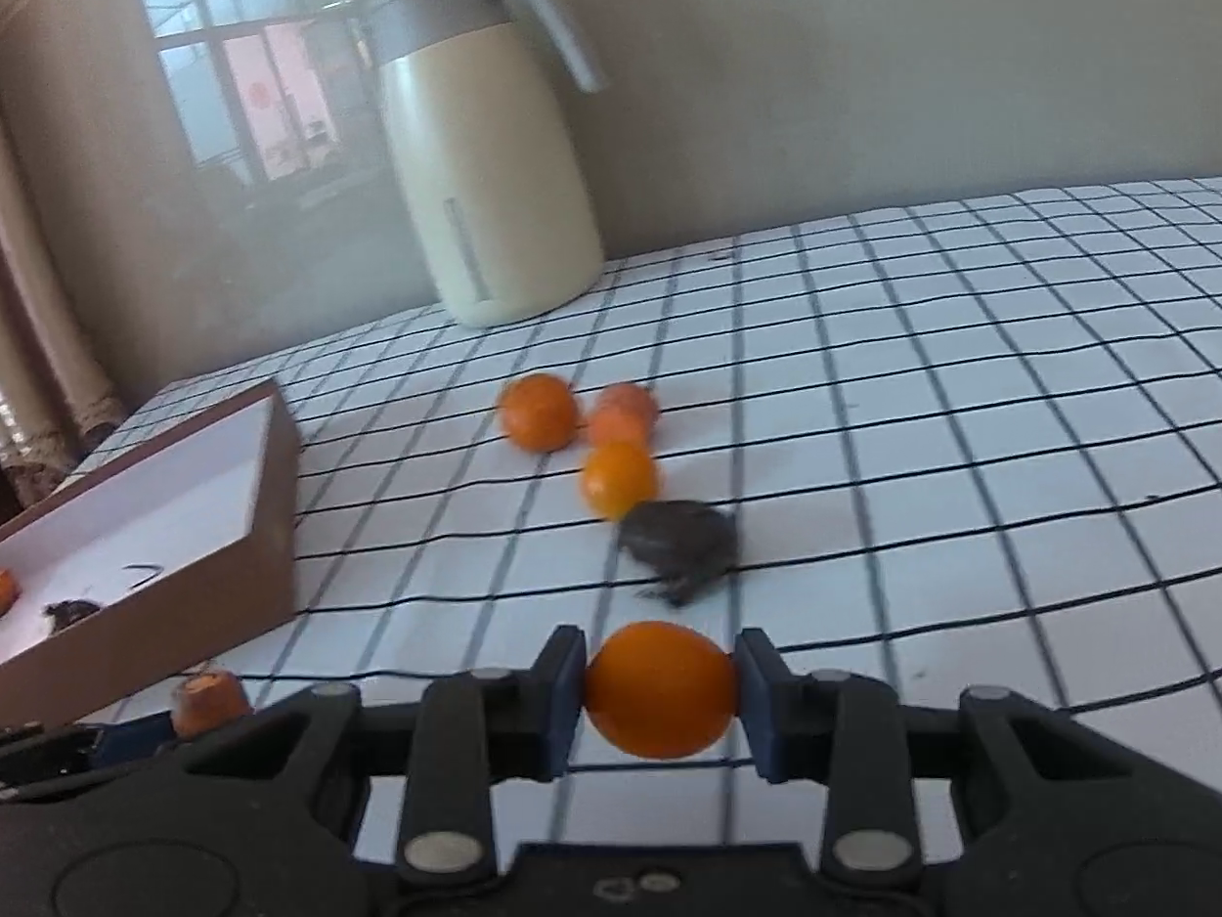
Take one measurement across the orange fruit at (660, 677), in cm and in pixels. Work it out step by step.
Actual size ≈ 2.6 cm
Endpoints: (660, 621), (660, 759)
Apparent size = 759 - 621 = 138 px
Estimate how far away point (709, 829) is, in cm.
17.0
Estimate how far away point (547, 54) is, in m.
0.49
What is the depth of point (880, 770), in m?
0.07
